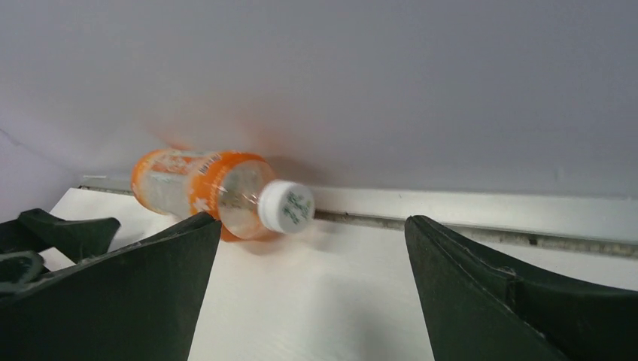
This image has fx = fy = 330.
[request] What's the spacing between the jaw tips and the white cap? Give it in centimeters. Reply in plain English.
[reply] 2.9 centimeters in a straight line.
